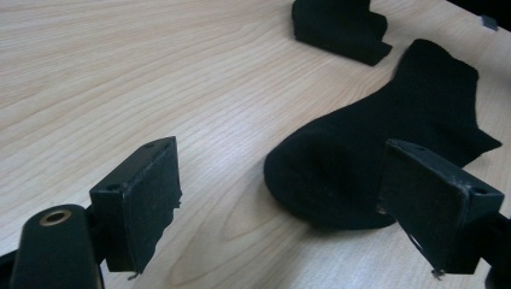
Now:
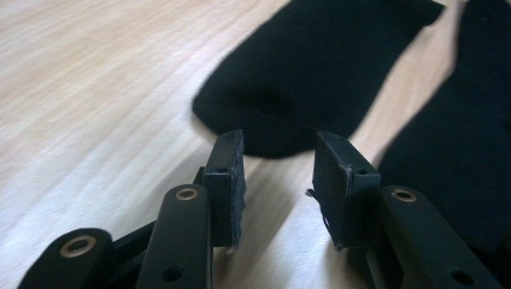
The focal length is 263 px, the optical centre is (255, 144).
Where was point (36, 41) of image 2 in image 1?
[85, 31]
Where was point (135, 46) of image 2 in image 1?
[145, 41]
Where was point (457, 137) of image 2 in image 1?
[382, 123]
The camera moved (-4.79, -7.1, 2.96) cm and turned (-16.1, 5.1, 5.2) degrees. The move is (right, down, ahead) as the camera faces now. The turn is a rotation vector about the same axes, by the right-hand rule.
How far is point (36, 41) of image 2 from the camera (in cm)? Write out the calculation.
Same point in image 1: (85, 31)
Lens distortion: small
Corrected for the turn = (85, 31) rotated by (16.1, -5.1, -5.2) degrees = (-4, -62)
Shift in y = -62 - 41 = -103 px
Pixels from centre = -62 - 144 = -206 px
Depth = (focal length * move down - pixels from centre * move ahead) / shift = (263 * (-7.1) - (-206) * 2.96) / (-103) = (-1867.3 - (-609.76)) / (-103) = -1257.54 / (-103) = 12.2 cm
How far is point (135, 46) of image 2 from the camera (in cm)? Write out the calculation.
Same point in image 1: (145, 41)
Lens distortion: small
Corrected for the turn = (145, 41) rotated by (16.1, -5.1, -5.2) degrees = (79, -51)
Shift in y = -51 - 46 = -97 px
Pixels from centre = -51 - 144 = -195 px
Depth = (focal length * move down - pixels from centre * move ahead) / shift = (263 * (-7.1) - (-195) * 2.96) / (-97) = (-1867.3 - (-577.2)) / (-97) = -1290.1 / (-97) = 13.3 cm
